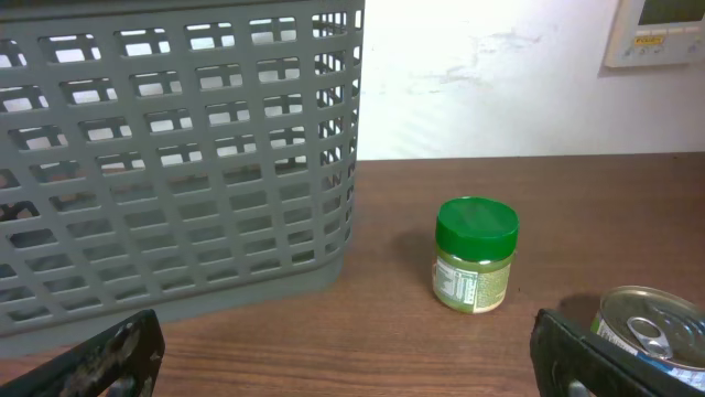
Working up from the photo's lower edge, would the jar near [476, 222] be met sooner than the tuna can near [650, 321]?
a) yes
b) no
b) no
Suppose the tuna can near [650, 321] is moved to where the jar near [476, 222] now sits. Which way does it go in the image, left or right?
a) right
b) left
b) left
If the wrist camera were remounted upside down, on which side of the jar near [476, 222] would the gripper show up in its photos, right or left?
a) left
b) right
b) right
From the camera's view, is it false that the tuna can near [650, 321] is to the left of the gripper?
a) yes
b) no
a) yes
